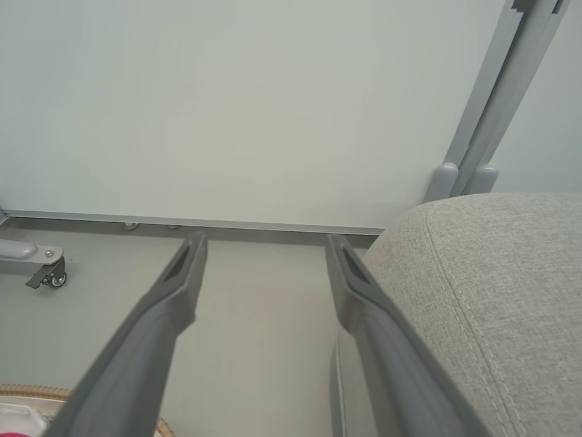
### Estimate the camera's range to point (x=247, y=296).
approx. 0.575 m

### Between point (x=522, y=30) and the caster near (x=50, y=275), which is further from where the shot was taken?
the caster near (x=50, y=275)

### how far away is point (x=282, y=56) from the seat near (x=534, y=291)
approx. 0.401 m

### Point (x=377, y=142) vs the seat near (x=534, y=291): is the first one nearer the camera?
nope

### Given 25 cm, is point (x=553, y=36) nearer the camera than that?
nope

